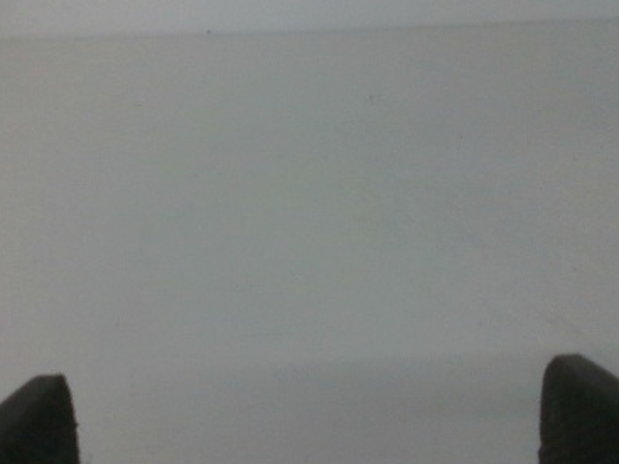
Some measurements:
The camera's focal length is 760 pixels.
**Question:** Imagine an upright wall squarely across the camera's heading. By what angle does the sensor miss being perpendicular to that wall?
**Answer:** 56°.

